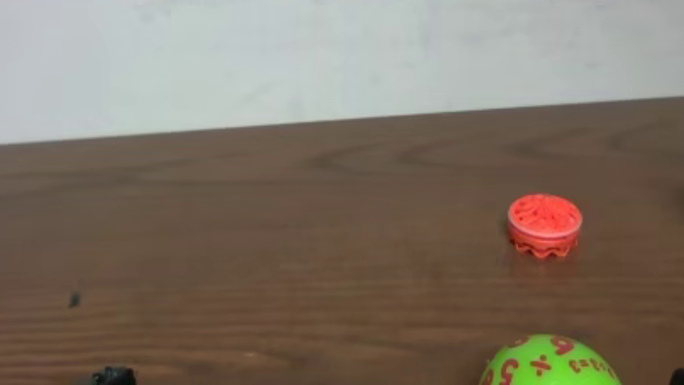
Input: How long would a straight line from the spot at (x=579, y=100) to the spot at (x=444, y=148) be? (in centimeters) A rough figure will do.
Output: I'd say 19 cm.
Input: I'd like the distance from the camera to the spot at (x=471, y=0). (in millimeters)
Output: I'd estimate 542 mm.
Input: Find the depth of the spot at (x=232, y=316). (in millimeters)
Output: About 360 mm.
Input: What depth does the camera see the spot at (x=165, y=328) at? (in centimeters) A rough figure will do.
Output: Somewhere near 36 cm.
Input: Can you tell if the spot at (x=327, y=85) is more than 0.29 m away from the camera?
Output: Yes.
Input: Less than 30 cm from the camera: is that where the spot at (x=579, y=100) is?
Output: No.
